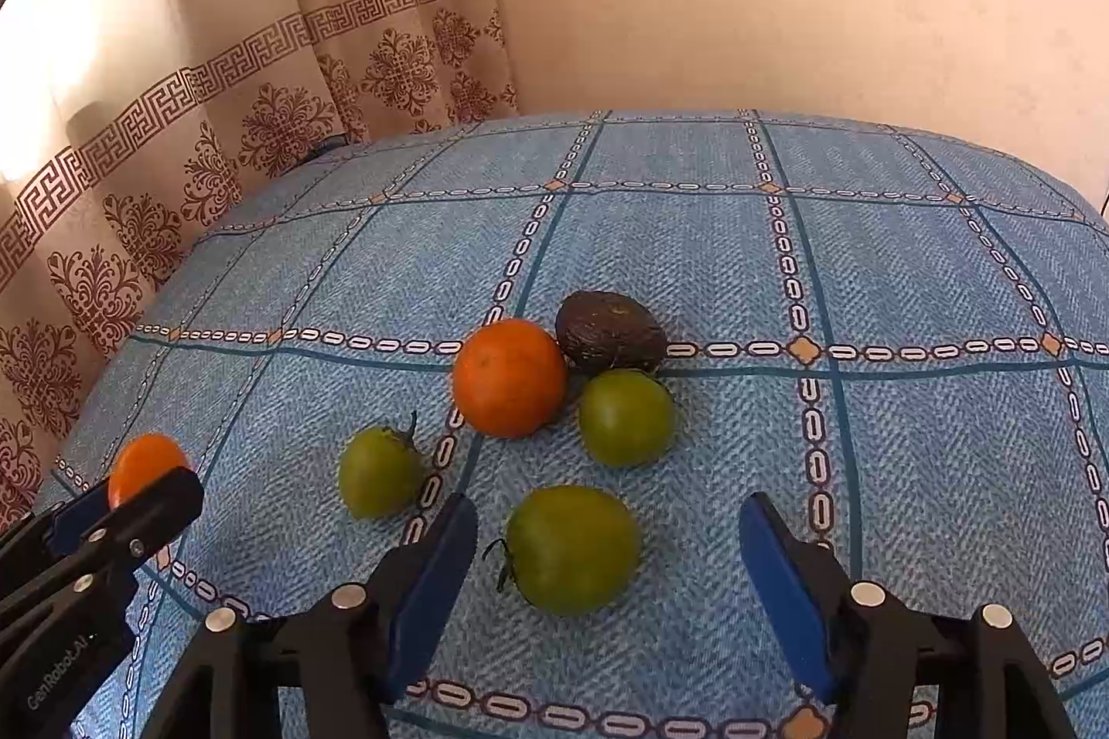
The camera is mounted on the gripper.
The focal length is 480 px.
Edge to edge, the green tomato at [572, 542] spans 0.033 m.
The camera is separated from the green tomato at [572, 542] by 0.107 m.
